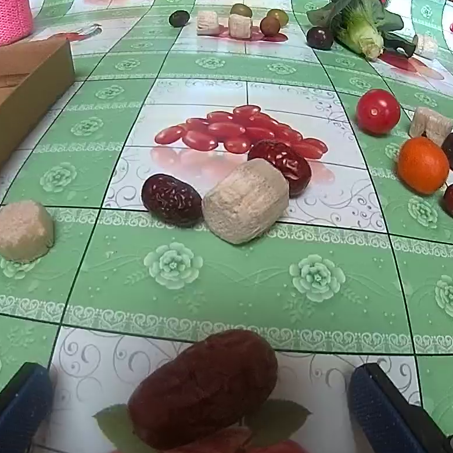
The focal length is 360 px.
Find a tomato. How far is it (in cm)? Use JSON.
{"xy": [377, 108], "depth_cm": 18.0}
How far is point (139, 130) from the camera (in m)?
0.194
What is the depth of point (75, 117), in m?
0.208
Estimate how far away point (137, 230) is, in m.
0.150
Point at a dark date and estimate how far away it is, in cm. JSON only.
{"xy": [171, 200], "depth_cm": 14.1}
